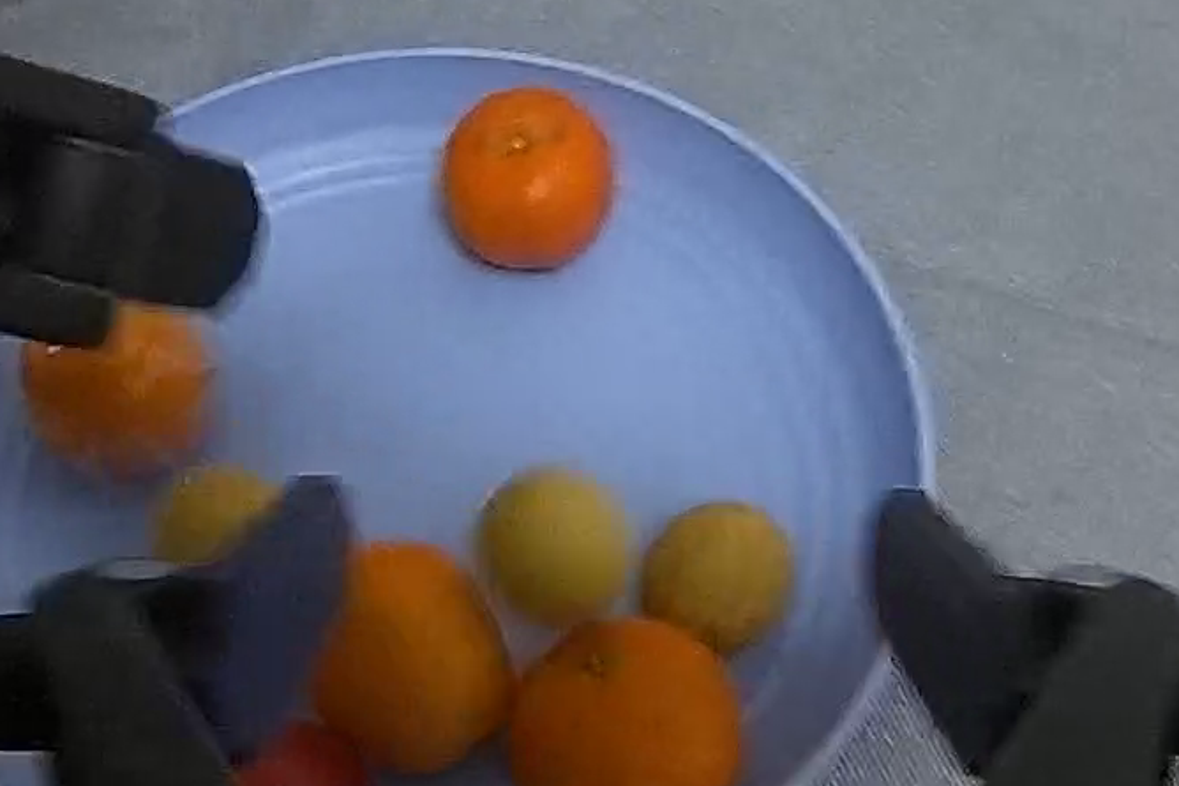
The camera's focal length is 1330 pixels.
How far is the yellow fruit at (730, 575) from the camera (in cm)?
22.9
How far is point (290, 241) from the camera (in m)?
0.288
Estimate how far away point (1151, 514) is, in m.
0.246
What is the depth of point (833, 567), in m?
0.227
